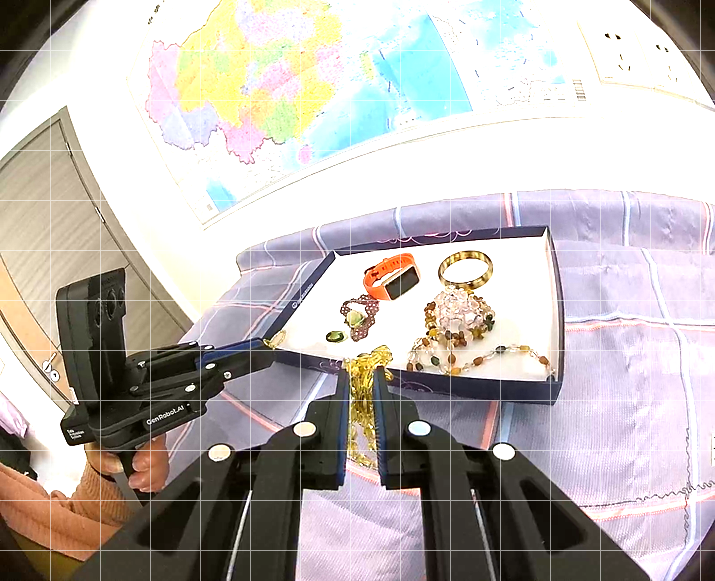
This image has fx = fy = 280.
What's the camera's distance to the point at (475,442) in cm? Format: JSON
{"result_cm": 15.6}
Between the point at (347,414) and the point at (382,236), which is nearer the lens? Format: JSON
{"result": "point at (347,414)"}
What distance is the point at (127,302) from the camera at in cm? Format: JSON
{"result_cm": 104.9}
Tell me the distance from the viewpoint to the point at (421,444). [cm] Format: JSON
{"result_cm": 6.8}
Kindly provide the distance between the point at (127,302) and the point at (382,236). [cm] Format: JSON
{"result_cm": 139.1}
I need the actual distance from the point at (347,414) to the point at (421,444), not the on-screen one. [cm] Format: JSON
{"result_cm": 3.0}
